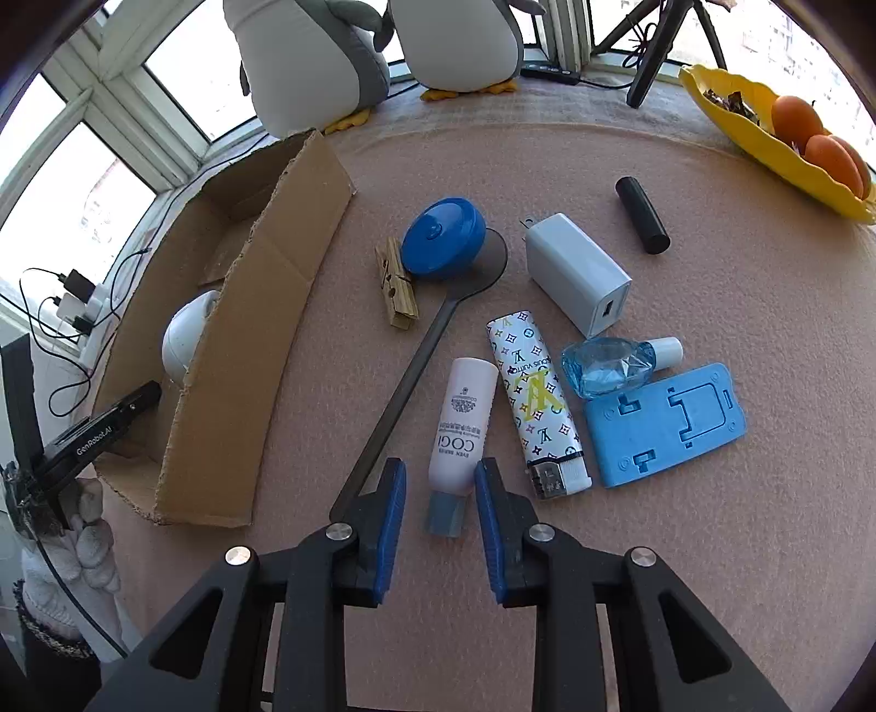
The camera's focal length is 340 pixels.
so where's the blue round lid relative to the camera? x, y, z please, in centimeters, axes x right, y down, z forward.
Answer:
(0.3, -7.1, 15.9)
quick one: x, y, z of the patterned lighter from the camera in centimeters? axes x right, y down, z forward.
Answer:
(4.0, 1.5, 12.8)
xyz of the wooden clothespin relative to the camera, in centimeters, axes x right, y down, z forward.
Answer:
(-1.7, -3.3, 15.9)
